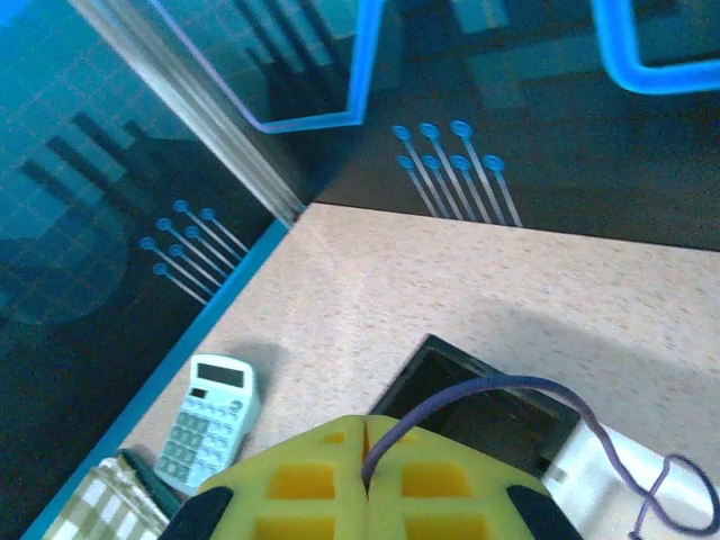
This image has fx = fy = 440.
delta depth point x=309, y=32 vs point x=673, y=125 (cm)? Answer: About 12.8 cm.
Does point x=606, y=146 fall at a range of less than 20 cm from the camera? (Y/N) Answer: N.
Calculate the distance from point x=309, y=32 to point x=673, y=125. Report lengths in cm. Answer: It's about 30.5 cm.
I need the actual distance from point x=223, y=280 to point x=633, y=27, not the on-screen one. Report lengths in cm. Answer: I get 63.6 cm.
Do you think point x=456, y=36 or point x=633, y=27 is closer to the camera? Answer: Should be point x=633, y=27.
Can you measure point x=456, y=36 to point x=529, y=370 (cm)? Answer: It's about 26.1 cm.
